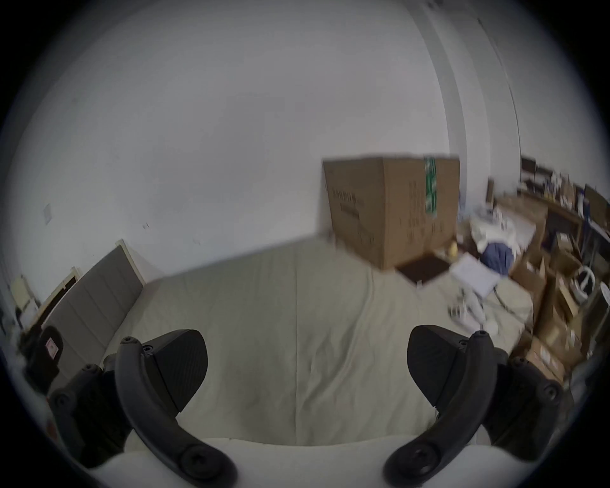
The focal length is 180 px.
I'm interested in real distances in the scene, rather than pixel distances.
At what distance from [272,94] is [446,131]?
5.498 ft

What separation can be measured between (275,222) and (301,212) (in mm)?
189

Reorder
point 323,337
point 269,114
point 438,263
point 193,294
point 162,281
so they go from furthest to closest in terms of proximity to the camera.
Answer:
point 162,281
point 269,114
point 193,294
point 438,263
point 323,337

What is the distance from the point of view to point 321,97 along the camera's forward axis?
2.953ft

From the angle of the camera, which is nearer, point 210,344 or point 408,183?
point 210,344

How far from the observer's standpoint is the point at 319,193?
1167 millimetres

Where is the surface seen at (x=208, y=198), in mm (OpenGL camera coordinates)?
(-588, 279, -983)

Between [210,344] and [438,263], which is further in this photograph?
[438,263]

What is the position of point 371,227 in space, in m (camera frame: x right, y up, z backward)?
(0.292, 0.072, -0.752)

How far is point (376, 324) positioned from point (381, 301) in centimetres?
10.8

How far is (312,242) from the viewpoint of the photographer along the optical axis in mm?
1112

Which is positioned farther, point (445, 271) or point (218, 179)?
point (218, 179)

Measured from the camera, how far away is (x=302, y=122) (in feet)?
3.119

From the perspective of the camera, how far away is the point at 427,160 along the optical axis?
1.892 feet

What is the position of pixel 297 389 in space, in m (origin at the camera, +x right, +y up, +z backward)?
(-0.017, -0.371, -0.365)

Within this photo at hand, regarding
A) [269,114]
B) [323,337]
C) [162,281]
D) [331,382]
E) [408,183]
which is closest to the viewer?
[331,382]

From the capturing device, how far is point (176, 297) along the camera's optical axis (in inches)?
31.60

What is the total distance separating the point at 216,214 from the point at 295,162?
59.0 cm

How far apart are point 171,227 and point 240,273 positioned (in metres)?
0.587

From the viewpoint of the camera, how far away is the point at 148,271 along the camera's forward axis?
3.327ft

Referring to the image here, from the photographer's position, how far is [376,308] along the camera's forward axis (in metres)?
0.565

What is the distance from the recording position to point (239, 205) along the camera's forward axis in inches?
41.47

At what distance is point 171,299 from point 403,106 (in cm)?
208.8
